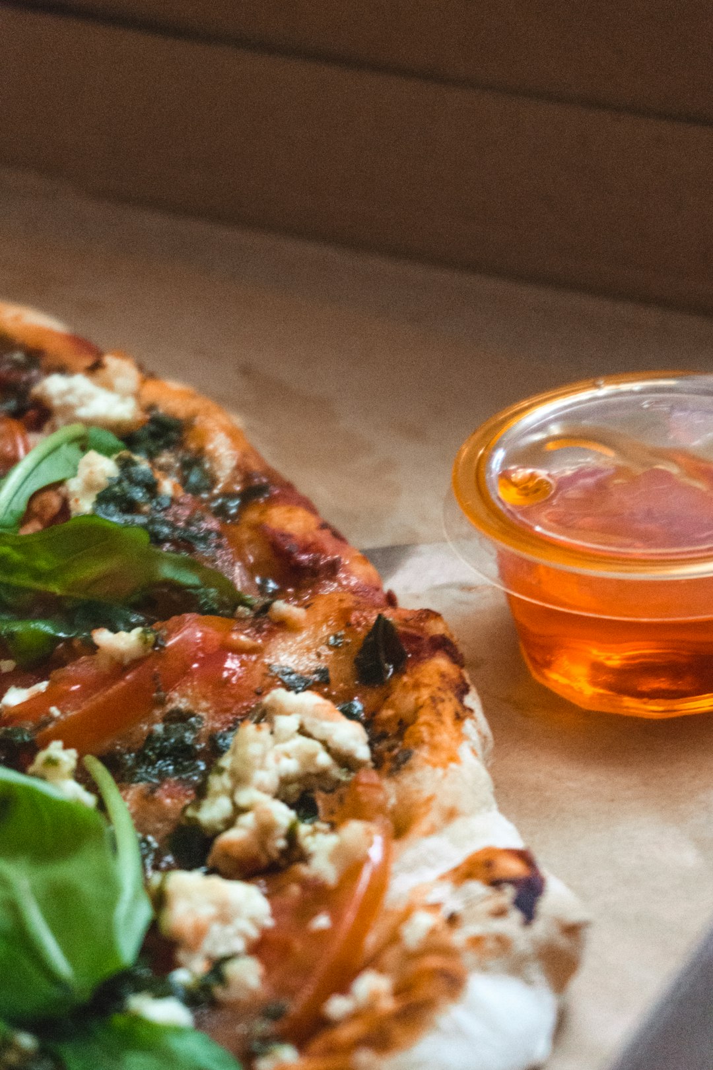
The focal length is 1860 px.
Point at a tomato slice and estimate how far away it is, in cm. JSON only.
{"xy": [321, 948], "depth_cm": 28.7}
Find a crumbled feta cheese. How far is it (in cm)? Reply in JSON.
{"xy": [280, 782], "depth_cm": 30.9}
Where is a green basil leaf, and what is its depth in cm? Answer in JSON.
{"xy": [124, 866], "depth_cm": 29.1}
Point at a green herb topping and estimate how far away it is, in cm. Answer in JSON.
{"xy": [380, 653], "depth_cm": 34.4}
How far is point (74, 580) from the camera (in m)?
0.357
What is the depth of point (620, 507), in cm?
35.8
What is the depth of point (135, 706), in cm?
32.9
